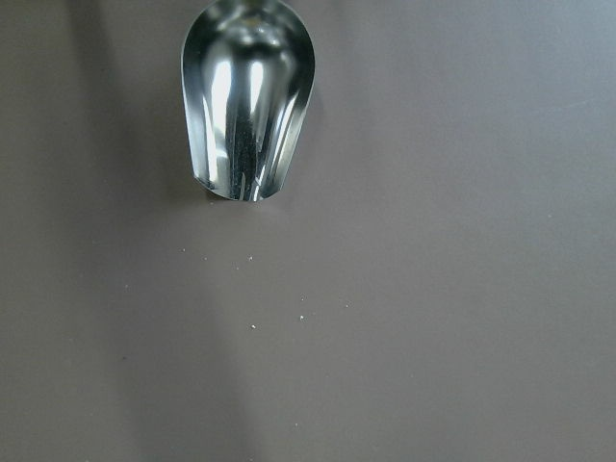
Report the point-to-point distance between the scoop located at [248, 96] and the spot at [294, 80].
Around 3.6 cm, point to point.
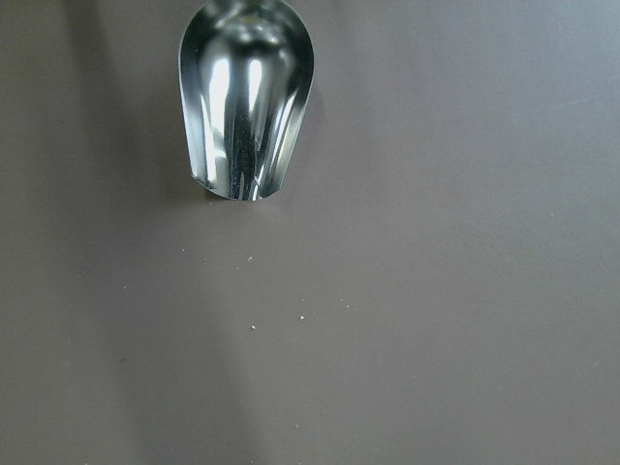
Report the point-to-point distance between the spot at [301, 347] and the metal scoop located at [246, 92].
Around 20.2 cm, point to point.
